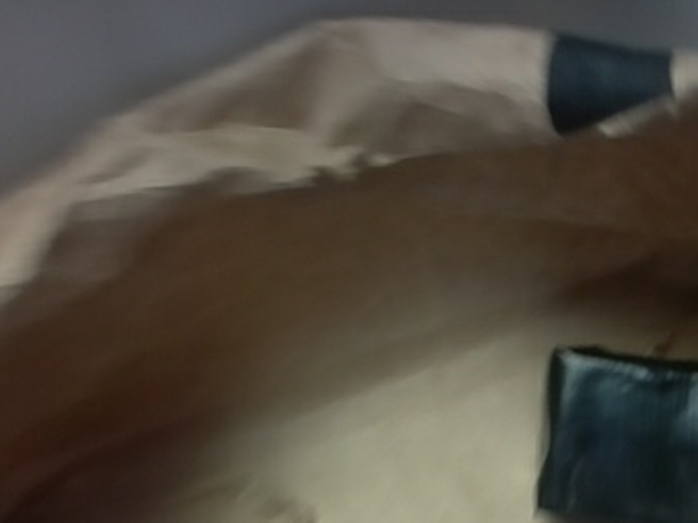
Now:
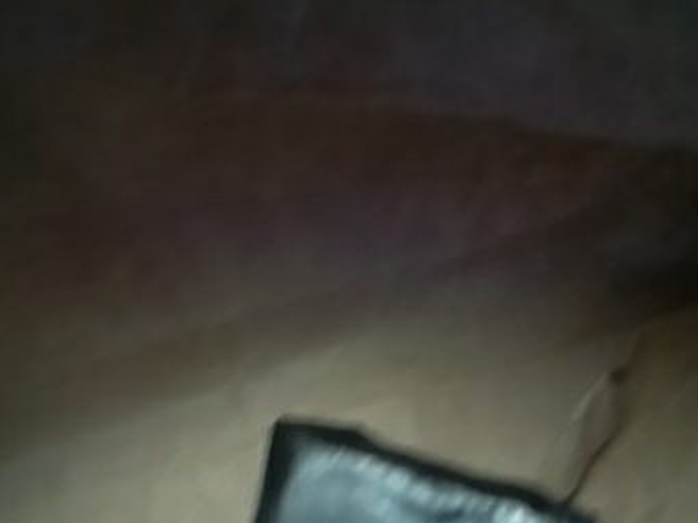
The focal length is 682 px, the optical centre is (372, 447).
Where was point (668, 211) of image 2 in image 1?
[689, 258]
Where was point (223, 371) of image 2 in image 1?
[428, 359]
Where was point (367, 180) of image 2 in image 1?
[517, 246]
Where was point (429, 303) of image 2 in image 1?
[549, 316]
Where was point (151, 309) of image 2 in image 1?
[388, 323]
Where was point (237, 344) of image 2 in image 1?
[437, 343]
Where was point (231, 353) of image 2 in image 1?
[433, 348]
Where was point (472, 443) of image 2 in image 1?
hidden
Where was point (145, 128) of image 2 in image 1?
[407, 225]
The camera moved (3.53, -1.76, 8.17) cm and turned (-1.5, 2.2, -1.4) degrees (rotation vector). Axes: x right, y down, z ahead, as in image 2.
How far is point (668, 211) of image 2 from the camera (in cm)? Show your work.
In image 1: (689, 258)
Lens distortion: small
Corrected for the turn = (689, 258) rotated by (1.5, -2.2, 1.4) degrees = (665, 249)
Disparity in y = 249 − 211 = 38 px
Pixels from centre = 249 − 447 = -198 px
Depth = (focal length × move down − pixels from centre × move ahead) / disparity = (682 × (-1.76) − (-198) × 8.17) / 38 = (-1200.32 − (-1617.66)) / 38 = 417.34 / 38 = 11.0 cm
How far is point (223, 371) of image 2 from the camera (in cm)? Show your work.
In image 1: (428, 359)
Lens distortion: small
Corrected for the turn = (428, 359) rotated by (1.5, -2.2, 1.4) degrees = (404, 342)
Disparity in x = 404 − 223 = 181 px
Pixels from centre = 404 − 372 = 32 px
Depth = (focal length × move right − pixels from centre × move ahead) / disparity = (682 × 3.53 − 32 × 8.17) / 181 = (2407.46 − 261.44) / 181 = 2146.02 / 181 = 11.9 cm
